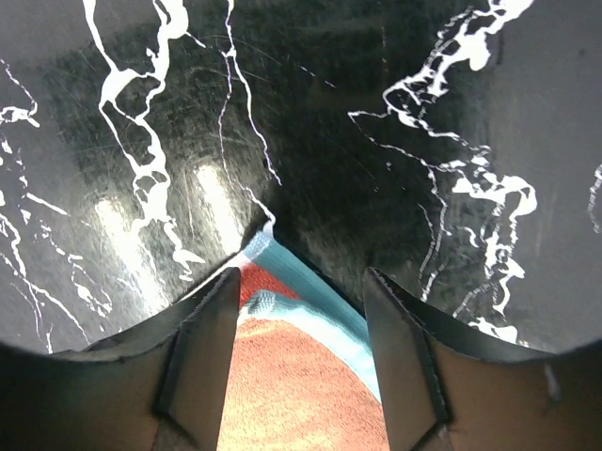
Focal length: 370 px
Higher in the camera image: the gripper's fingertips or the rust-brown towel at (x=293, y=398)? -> the gripper's fingertips
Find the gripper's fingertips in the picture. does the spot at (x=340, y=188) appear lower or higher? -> higher
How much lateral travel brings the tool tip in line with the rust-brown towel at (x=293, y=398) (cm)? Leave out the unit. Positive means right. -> -0.4
